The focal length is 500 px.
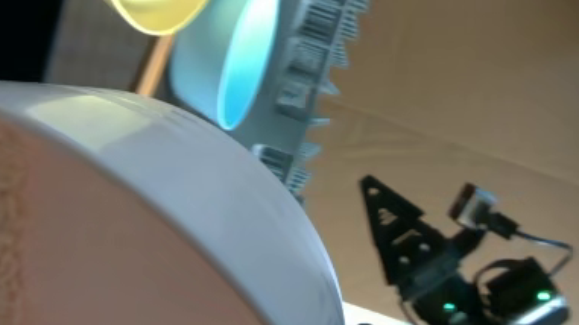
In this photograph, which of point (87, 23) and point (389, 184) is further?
point (389, 184)

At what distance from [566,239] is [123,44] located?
1011 mm

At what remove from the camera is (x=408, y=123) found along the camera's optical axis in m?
1.020

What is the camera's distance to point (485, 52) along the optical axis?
983 millimetres

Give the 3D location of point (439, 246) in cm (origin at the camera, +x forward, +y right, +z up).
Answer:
(42.9, 13.4, -7.5)

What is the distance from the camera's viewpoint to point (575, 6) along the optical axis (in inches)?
37.50

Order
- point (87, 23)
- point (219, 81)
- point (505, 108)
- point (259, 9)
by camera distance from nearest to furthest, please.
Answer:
point (87, 23) < point (219, 81) < point (259, 9) < point (505, 108)

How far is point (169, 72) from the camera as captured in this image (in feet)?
1.209

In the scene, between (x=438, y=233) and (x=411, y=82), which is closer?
(x=438, y=233)

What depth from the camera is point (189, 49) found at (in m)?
0.349

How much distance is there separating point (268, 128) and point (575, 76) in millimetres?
784

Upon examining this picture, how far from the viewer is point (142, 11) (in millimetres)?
283

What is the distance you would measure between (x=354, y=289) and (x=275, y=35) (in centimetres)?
73.1

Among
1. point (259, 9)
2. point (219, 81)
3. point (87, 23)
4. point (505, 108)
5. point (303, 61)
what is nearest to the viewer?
point (87, 23)

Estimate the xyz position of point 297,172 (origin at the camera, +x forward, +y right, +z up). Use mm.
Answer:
(501, 9, -10)

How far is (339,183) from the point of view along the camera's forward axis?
3.452 ft

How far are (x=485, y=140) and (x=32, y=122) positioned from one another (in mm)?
1038

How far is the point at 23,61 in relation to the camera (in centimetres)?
17.5

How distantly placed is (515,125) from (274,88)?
0.699m

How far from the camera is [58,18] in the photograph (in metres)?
0.171

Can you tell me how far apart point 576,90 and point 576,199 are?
23.0 cm

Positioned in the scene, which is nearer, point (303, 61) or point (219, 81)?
point (219, 81)

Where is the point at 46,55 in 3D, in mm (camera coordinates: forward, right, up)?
(172, -81, 36)
